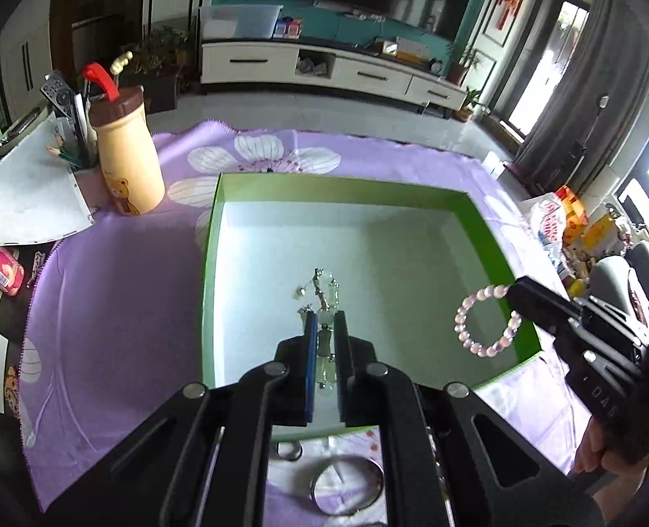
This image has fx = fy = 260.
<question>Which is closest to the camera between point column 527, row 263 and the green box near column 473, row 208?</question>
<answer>the green box near column 473, row 208</answer>
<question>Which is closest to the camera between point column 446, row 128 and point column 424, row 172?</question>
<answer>point column 424, row 172</answer>
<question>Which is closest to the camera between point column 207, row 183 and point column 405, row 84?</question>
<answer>point column 207, row 183</answer>
